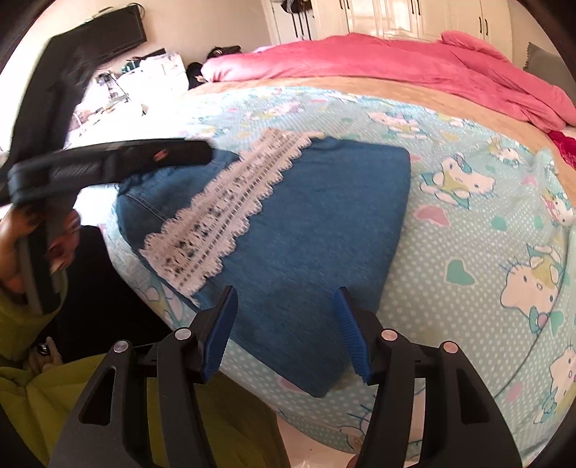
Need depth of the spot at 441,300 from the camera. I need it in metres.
0.120 m
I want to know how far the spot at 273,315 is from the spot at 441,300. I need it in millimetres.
114 mm
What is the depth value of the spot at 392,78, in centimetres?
52.8 cm
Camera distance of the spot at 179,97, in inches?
32.8 in
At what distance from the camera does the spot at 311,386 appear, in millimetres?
102 mm
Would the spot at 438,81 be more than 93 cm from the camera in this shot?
nope
